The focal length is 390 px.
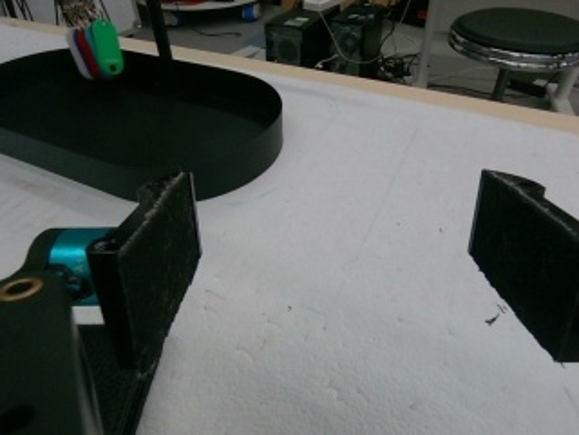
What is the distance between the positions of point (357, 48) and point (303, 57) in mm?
240

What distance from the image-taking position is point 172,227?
92 millimetres

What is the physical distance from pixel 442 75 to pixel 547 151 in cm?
192.2

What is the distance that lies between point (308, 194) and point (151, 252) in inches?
7.65

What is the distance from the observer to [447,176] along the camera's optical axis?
0.28m

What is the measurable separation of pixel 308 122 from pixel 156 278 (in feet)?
0.93

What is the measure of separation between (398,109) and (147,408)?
306mm

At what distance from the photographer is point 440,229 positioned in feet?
0.78

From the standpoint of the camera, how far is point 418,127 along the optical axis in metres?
0.33

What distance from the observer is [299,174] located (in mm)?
287

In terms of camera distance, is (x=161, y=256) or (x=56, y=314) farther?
(x=161, y=256)

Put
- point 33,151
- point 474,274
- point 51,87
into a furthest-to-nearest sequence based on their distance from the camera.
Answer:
point 51,87, point 33,151, point 474,274

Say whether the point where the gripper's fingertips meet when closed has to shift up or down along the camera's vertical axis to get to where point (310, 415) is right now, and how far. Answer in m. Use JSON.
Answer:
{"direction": "down", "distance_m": 0.075}

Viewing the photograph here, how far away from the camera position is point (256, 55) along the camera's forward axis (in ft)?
5.85

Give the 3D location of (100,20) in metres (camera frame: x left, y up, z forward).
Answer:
(0.176, 0.183, 0.370)

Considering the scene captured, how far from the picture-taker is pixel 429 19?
157.6cm

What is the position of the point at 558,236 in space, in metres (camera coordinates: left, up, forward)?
(-0.053, -0.004, 0.076)

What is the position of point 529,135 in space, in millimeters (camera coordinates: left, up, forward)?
(-199, 69, 318)

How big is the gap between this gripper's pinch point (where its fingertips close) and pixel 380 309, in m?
0.10

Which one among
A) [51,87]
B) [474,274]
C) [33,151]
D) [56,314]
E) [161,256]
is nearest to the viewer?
[56,314]

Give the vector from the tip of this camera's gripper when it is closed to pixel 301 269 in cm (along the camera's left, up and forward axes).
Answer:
(0.6, -2.2, 10.8)

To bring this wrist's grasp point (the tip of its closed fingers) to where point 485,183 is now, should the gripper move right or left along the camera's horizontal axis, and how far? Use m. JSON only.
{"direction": "right", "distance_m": 0.039}

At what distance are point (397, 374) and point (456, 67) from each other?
2234 millimetres

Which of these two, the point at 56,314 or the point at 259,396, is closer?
the point at 56,314

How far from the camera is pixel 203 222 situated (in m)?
0.25

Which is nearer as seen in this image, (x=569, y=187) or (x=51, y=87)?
(x=569, y=187)

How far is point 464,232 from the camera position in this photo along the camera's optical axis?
23.6 cm
